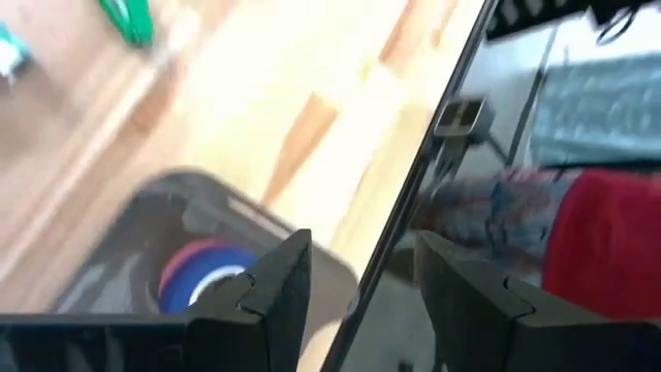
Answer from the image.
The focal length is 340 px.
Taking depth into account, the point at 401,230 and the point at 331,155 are eleven centimetres apart.
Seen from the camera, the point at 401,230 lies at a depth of thirty-five centimetres.
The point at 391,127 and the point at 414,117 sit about four centimetres from each other.
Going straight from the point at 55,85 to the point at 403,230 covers thirty centimetres.
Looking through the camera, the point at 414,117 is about thirty-six centimetres away.
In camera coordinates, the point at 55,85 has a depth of nineteen centimetres.
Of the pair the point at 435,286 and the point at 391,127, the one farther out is the point at 391,127.
